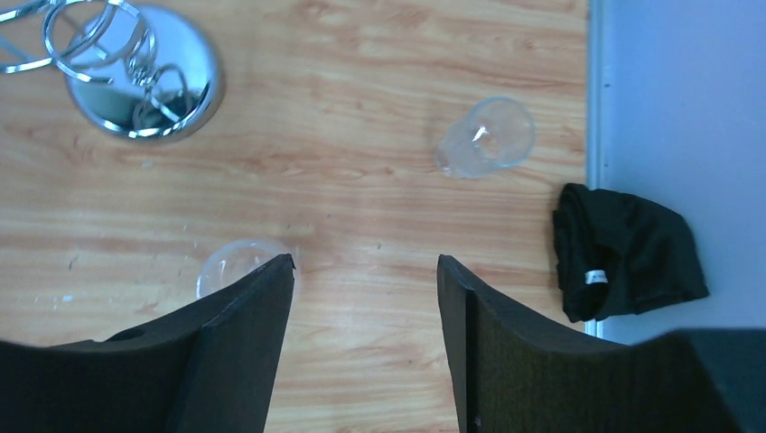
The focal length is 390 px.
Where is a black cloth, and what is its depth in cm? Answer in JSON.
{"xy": [621, 236], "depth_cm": 41.6}
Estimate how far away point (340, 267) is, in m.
0.433
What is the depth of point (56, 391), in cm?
4.5
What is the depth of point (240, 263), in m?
0.413
